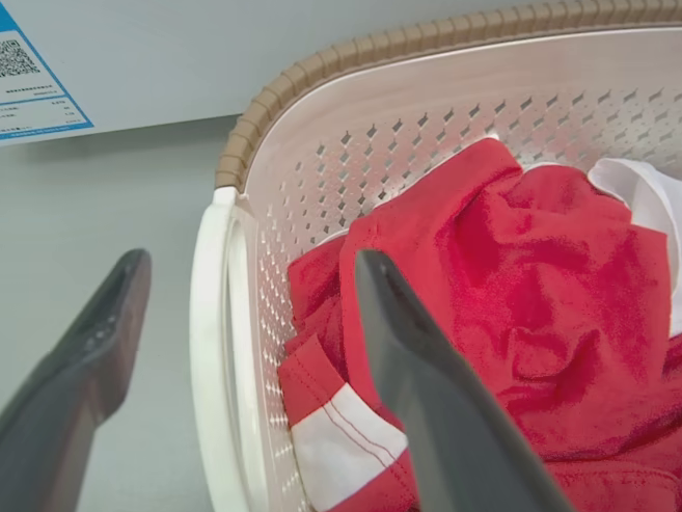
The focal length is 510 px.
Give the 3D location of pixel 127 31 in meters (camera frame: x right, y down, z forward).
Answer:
(-0.101, -0.108, 0.225)

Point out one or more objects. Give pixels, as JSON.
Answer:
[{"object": "handle", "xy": [210, 373]}]

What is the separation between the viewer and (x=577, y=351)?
231 mm

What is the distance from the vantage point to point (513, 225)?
238 millimetres

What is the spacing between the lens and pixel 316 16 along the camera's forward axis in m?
0.236

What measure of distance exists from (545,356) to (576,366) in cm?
1.2

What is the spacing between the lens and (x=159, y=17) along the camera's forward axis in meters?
0.222

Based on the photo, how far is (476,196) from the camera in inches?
9.61

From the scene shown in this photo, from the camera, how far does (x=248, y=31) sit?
24.1cm

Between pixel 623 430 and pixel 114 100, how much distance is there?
0.297m

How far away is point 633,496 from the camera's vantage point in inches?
8.24

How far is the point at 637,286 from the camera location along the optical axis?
229mm

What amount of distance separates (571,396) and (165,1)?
0.804ft

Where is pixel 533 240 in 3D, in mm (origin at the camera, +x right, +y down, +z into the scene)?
(82, -7, 235)

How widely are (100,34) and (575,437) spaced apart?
27.6 centimetres
